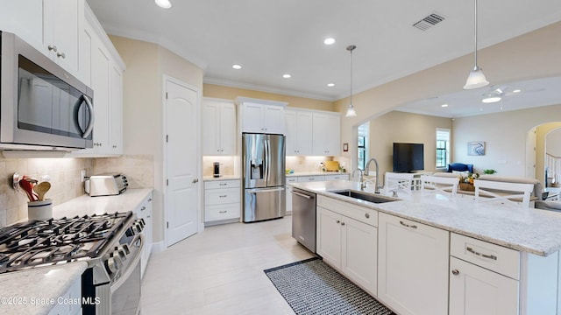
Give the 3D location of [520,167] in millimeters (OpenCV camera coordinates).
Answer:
(7752, 326, 7137)

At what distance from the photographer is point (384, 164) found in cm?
695

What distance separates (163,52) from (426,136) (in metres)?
8.57

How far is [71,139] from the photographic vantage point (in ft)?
4.27

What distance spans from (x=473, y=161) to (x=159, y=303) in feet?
34.3

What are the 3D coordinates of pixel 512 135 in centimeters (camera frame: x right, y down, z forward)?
(764, -74, 727)

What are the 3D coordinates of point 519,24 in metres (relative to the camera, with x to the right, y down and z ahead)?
(2.88, -1.60, 2.66)

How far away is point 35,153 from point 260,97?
4139 mm

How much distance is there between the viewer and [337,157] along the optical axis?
19.7ft

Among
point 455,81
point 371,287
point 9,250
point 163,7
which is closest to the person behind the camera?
point 9,250

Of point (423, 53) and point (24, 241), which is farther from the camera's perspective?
point (423, 53)

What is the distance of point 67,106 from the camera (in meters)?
1.26

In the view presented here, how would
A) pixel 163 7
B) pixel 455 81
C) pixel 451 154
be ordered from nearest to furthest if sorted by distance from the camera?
pixel 163 7, pixel 455 81, pixel 451 154

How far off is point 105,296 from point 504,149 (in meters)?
10.6

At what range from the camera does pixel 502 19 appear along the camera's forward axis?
2.56 metres

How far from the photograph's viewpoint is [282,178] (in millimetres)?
4734

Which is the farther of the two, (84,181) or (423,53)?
(423,53)

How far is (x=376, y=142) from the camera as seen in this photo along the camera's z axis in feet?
22.3

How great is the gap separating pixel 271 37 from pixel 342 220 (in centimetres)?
257

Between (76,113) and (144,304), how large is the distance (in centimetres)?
177

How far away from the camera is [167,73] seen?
321 cm

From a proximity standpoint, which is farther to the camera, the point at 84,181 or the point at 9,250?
the point at 84,181

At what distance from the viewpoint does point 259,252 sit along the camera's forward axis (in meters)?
3.12
